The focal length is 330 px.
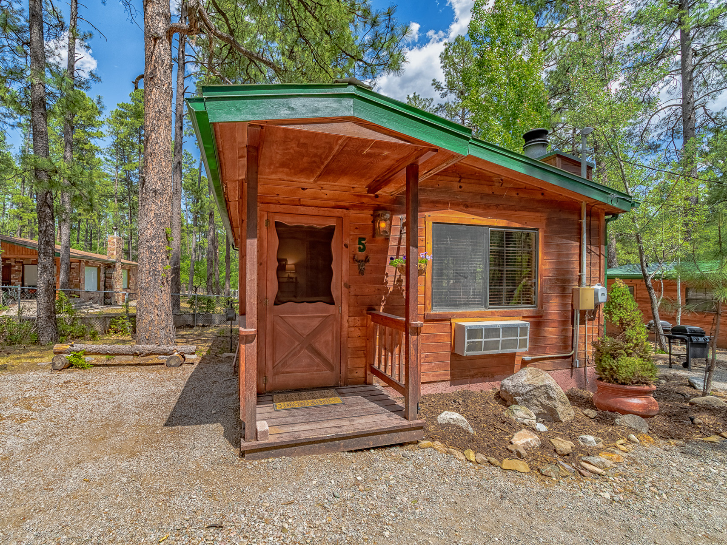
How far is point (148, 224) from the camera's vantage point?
5.82m

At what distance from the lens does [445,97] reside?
1628 centimetres

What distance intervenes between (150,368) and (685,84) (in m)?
16.0

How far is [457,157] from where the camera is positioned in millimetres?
2840

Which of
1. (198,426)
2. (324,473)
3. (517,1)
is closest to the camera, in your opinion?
(324,473)

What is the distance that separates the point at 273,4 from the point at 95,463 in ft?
24.8

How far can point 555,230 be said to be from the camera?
4.79 meters

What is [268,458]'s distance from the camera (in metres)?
2.55

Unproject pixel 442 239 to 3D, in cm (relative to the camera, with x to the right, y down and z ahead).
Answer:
(98, -42, 418)

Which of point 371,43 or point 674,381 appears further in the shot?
point 371,43

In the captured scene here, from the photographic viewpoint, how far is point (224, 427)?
3206 mm

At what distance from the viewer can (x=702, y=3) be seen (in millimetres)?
9156

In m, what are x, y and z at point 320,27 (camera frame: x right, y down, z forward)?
(-0.88, -4.88, 6.53)

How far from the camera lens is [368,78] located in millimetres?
7360

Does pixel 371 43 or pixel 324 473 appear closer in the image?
pixel 324 473

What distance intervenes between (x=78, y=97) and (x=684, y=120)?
1651cm

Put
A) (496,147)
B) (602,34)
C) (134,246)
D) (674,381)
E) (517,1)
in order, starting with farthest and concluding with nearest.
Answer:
(134,246) → (517,1) → (602,34) → (674,381) → (496,147)

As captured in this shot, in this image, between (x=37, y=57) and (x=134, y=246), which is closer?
(x=37, y=57)

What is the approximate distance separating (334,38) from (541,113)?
900cm

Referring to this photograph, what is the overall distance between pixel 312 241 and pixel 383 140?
5.11 ft

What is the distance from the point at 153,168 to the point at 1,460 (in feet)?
15.7

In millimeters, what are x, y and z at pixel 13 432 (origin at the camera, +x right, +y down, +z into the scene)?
(-3269, 1491, 2952)

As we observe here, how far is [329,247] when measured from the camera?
382cm
